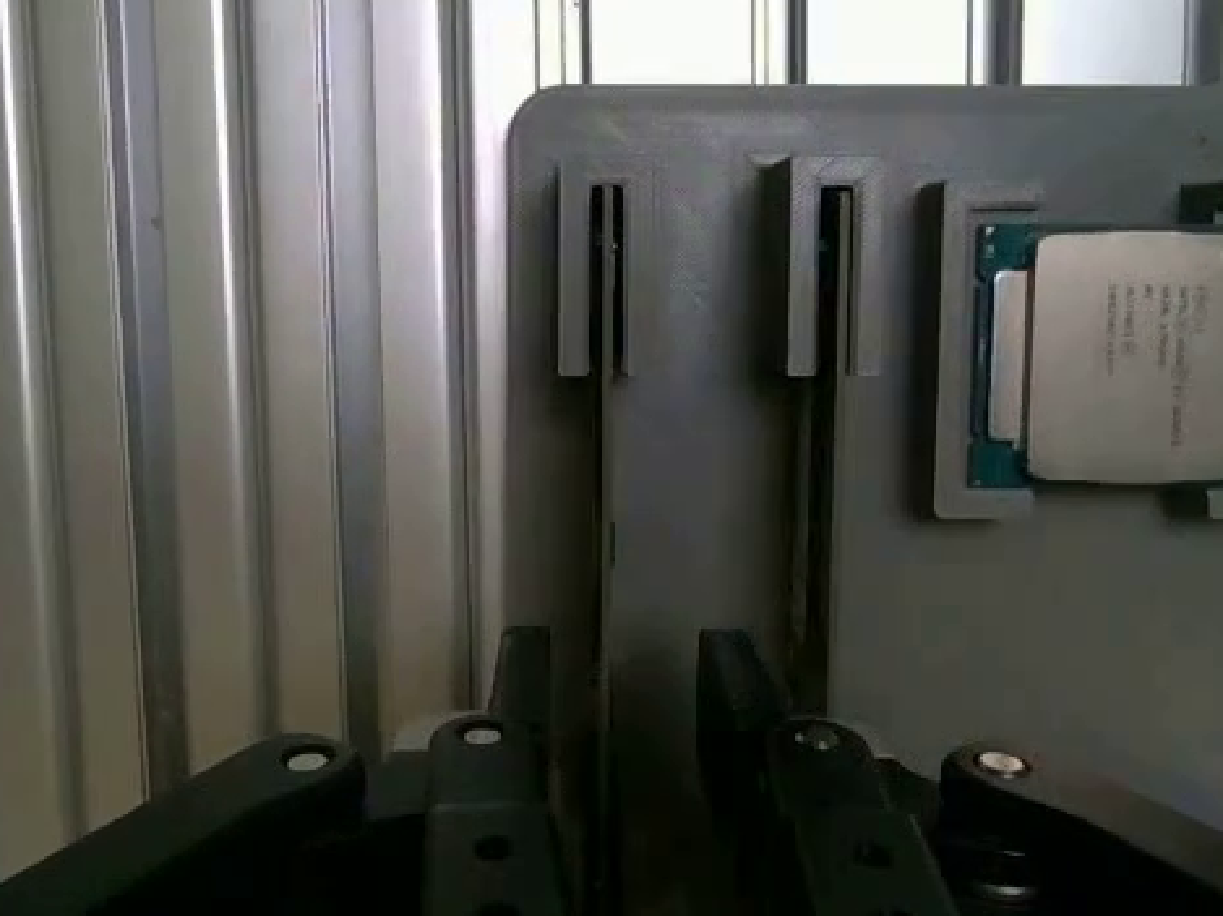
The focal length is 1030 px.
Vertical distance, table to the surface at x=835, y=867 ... 11 centimetres
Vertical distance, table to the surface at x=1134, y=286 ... 2 centimetres
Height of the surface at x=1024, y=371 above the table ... 2 centimetres
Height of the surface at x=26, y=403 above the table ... 0 centimetres
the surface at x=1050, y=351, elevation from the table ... 2 centimetres
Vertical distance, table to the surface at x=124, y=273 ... 0 centimetres
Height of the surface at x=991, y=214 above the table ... 2 centimetres
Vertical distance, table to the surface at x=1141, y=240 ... 2 centimetres
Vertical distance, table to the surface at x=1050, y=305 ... 2 centimetres
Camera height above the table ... 19 centimetres
